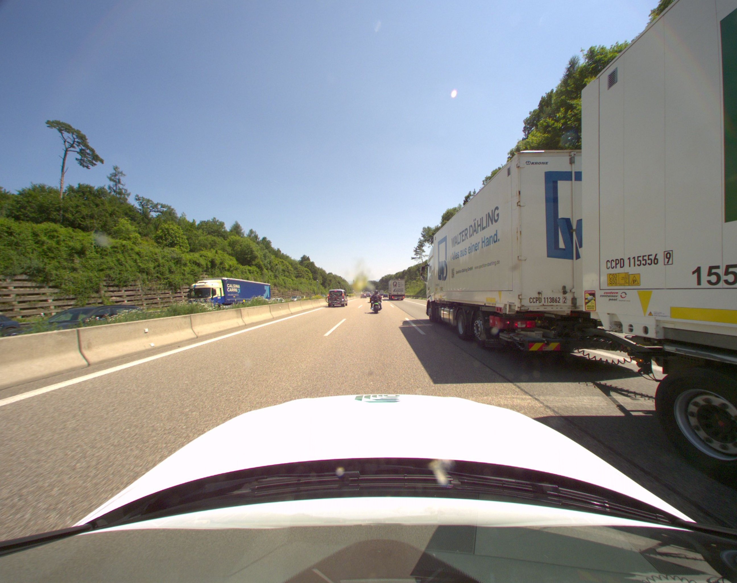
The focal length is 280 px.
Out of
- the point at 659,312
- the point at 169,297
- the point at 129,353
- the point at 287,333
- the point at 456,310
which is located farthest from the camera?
the point at 169,297

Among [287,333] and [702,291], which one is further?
[287,333]

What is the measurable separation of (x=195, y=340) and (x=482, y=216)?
9.53 m

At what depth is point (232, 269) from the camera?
191 ft

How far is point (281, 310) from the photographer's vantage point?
60.3 feet

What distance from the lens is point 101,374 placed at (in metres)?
5.38

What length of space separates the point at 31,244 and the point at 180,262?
1807cm

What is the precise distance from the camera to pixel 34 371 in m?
5.02

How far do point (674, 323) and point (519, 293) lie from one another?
255 cm

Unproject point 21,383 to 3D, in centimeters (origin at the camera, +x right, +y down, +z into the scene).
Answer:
(-609, 159, 476)

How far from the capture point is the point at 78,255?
92.7 feet

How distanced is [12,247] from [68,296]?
536 centimetres

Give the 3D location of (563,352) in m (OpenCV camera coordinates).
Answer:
(2.98, 0.97, 4.33)

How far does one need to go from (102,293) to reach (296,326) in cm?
3071

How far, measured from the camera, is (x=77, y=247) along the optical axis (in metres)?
27.5

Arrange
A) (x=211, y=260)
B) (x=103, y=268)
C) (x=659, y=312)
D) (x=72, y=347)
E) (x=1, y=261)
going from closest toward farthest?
(x=659, y=312) < (x=72, y=347) < (x=1, y=261) < (x=103, y=268) < (x=211, y=260)

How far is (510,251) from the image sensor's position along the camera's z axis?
17.5 feet

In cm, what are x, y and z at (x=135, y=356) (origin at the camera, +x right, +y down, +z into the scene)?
(-591, 163, 685)

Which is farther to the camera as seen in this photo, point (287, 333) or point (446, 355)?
point (287, 333)

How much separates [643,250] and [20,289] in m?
37.6

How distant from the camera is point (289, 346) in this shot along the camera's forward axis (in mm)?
7653

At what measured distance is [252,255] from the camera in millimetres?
74494

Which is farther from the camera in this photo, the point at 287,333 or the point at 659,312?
the point at 287,333
